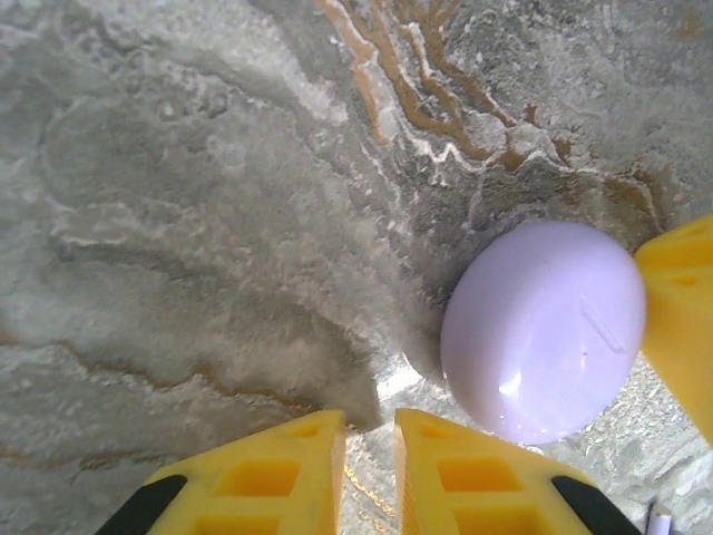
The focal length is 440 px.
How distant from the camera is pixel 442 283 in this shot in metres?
0.099

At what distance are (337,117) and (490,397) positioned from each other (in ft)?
0.203

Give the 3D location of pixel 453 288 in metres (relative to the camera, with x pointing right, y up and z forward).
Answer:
(0.023, -0.005, 0.101)

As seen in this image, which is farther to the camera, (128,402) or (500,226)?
(500,226)

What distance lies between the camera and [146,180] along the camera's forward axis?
0.070 meters

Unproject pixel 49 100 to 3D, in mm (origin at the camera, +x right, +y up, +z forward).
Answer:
(-44, 24, 62)

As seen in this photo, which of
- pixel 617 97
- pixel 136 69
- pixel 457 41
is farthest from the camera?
pixel 617 97

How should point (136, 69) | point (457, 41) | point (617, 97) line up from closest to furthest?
point (136, 69) → point (457, 41) → point (617, 97)

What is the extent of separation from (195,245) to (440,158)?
5.1 centimetres

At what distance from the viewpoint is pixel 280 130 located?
0.076 meters

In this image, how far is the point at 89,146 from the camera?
66 mm

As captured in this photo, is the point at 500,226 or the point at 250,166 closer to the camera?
the point at 250,166

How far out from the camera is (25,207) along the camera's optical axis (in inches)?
2.53

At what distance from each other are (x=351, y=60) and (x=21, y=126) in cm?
5.3

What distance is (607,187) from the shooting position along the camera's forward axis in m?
0.112

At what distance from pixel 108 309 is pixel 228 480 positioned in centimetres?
3.4

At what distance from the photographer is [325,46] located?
0.076 metres

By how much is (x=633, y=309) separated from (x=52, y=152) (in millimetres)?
110

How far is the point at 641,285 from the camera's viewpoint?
3.68 inches

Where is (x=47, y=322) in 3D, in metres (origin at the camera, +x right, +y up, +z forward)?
(-0.049, -0.009, 0.069)

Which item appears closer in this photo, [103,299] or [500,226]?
[103,299]

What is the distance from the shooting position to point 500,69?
9.1cm

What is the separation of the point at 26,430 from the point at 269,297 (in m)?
0.045
